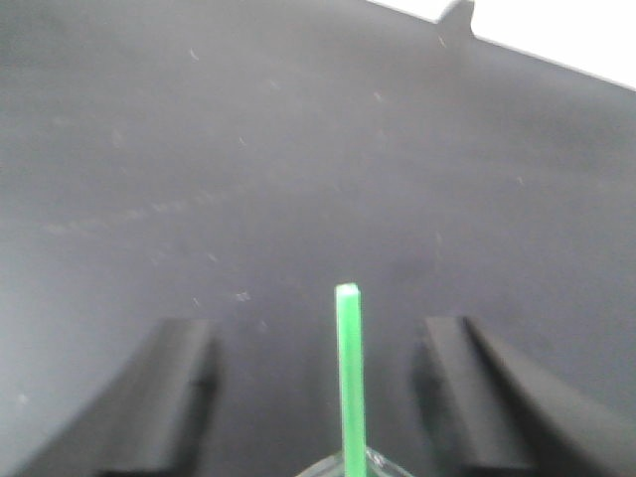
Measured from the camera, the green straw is 123 mm away.
